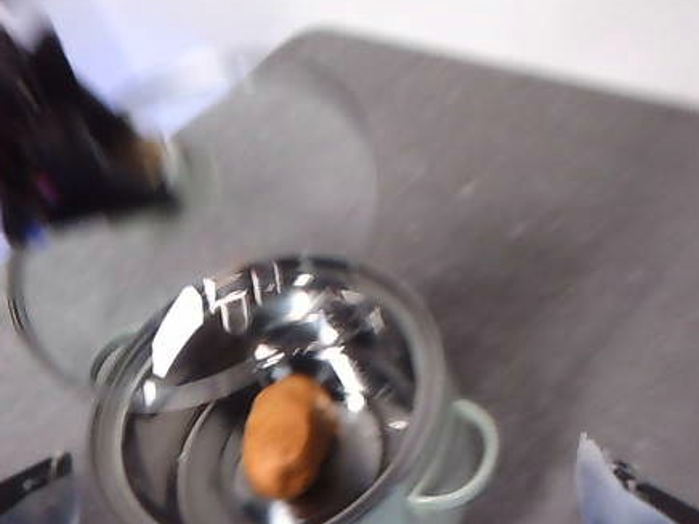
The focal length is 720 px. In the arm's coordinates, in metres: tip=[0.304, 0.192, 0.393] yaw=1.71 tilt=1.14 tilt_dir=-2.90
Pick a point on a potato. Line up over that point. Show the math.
Potato: pixel (289, 436)
Going straight down, the gripper lands: below the picture
Offset right in the picture ~ -0.085 m
Offset up in the picture ~ 0.203 m
Picture right, in the arm's axes = (cos(yaw), sin(yaw)) = (cos(1.71), sin(1.71)) = (-0.139, 0.990)
Picture up, in the arm's axes = (-sin(yaw), cos(yaw)) = (-0.990, -0.139)
Move = offset right * picture right + offset up * picture up = -0.085 * (-0.139, 0.990) + 0.203 * (-0.990, -0.139) = (-0.189, -0.112) m
New position = tip + move = (0.304, 0.192) + (-0.189, -0.112) = (0.115, 0.080) m
Length of the move = sqrt((-0.189)**2 + (-0.112)**2) = 0.220 m
Lined up before the move (within 0.02 m)? 0.220 >= 0.02, so no
